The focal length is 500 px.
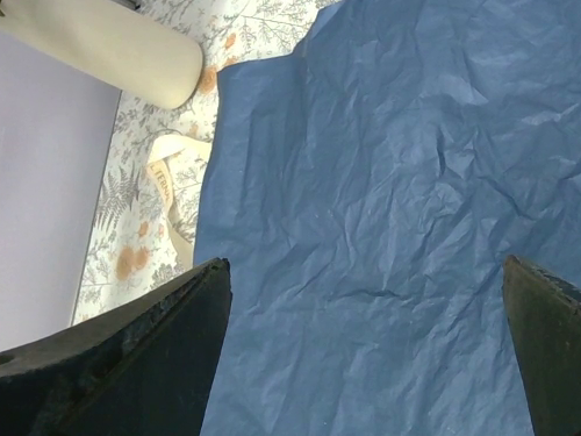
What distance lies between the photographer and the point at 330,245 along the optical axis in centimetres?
43.5

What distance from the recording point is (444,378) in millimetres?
332

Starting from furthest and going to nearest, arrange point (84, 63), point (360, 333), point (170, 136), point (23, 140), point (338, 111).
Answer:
point (23, 140)
point (170, 136)
point (84, 63)
point (338, 111)
point (360, 333)

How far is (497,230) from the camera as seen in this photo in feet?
1.061

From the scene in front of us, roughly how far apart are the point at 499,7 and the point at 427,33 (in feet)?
0.184

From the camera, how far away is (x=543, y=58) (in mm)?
323

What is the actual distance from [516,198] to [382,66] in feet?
0.498

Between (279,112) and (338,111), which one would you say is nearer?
(338,111)

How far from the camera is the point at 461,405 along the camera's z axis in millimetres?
320

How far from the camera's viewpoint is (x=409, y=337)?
14.15 inches

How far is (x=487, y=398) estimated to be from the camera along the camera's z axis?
308 millimetres

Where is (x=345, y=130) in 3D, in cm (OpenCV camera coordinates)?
(4.8, -7.3, 42.0)

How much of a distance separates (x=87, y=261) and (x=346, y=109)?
52.2 cm

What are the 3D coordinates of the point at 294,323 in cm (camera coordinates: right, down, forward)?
(0.5, 9.3, 45.0)

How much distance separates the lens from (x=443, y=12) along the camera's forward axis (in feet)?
1.205

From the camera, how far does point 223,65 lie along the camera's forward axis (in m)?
0.632

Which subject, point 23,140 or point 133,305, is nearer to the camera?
point 133,305

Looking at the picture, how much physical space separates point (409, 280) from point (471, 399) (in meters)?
0.093

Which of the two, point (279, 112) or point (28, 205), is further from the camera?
point (28, 205)

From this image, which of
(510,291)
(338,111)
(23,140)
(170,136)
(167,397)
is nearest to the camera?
(167,397)

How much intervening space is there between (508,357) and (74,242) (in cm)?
75.9

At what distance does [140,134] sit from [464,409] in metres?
0.596

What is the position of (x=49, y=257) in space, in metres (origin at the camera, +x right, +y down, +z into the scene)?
(-0.374, 0.062, 0.857)
